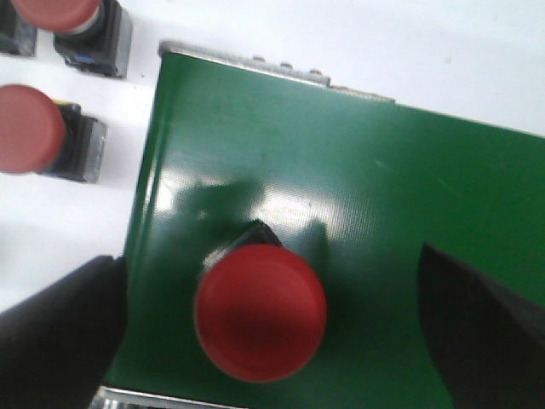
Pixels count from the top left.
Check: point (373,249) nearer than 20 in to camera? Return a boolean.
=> true
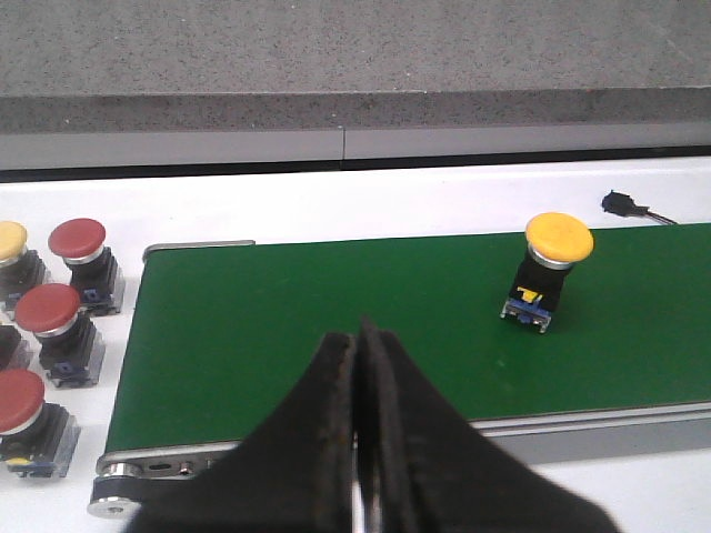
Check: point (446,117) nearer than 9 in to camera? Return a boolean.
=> false
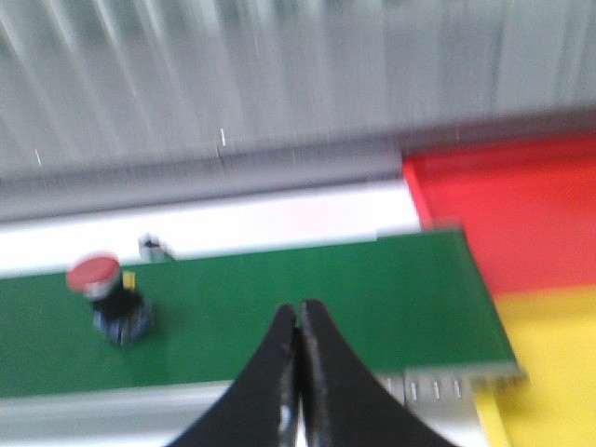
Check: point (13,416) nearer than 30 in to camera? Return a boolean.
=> true
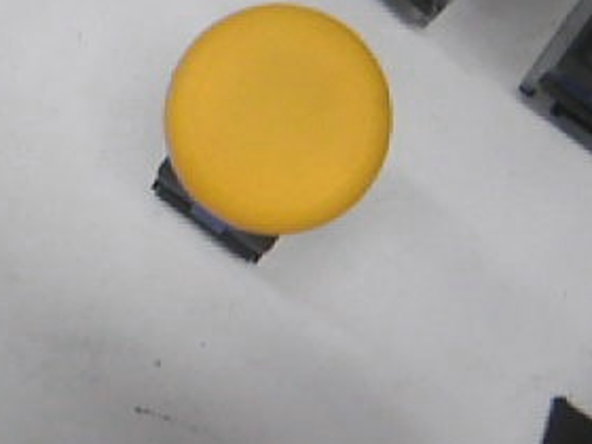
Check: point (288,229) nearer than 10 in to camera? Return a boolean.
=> true
